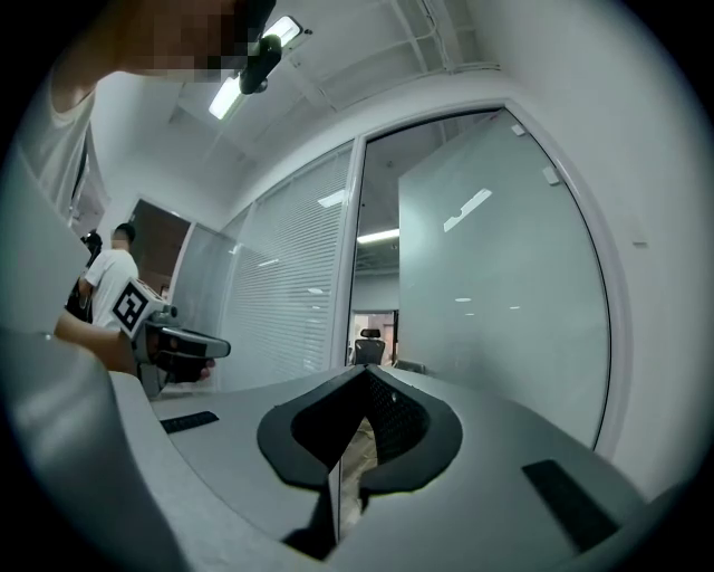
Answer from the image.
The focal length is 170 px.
the spot at 333,226-the spot at 489,356 closer to camera	The spot at 489,356.
the spot at 351,212-the door at 491,292 closer to camera	The door at 491,292.
the spot at 261,360-the spot at 341,223 closer to camera	The spot at 341,223.
the spot at 394,144-the spot at 433,181 closer to camera	The spot at 433,181.
